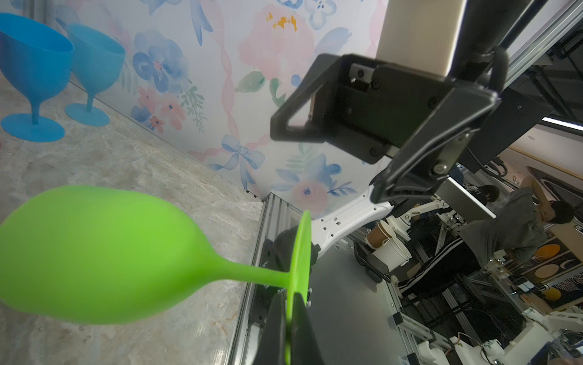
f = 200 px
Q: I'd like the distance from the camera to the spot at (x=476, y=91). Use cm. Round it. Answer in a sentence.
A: From where the picture was taken, the spot at (x=476, y=91) is about 11 cm away.
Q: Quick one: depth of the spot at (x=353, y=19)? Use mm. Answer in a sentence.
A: The spot at (x=353, y=19) appears at a camera distance of 471 mm.
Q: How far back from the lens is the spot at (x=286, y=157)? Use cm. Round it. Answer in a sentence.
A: Along the camera's viewing axis, the spot at (x=286, y=157) is 66 cm out.
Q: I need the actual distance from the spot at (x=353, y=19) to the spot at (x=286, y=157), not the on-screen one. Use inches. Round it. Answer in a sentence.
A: The actual distance between the spot at (x=353, y=19) and the spot at (x=286, y=157) is close to 14 in.
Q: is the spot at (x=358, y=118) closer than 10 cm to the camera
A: No.
